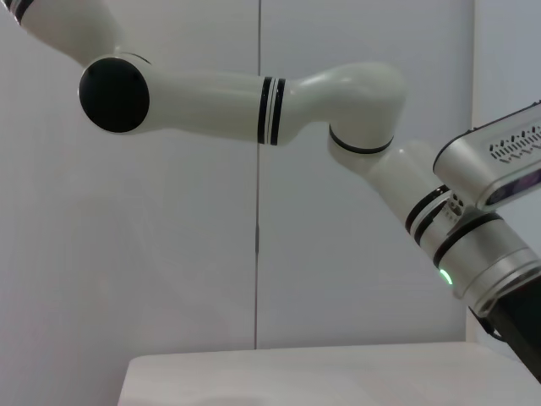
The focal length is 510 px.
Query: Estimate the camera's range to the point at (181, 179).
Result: Somewhere near 79.9 cm.
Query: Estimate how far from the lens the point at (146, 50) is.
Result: About 77.8 cm from the camera.
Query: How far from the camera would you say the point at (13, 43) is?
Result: Roughly 74.4 cm from the viewpoint.
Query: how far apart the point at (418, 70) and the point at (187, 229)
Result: Just about 46.7 cm.
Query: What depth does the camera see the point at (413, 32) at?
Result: The point at (413, 32) sits about 86.0 cm away.
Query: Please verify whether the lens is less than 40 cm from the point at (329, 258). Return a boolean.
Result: false
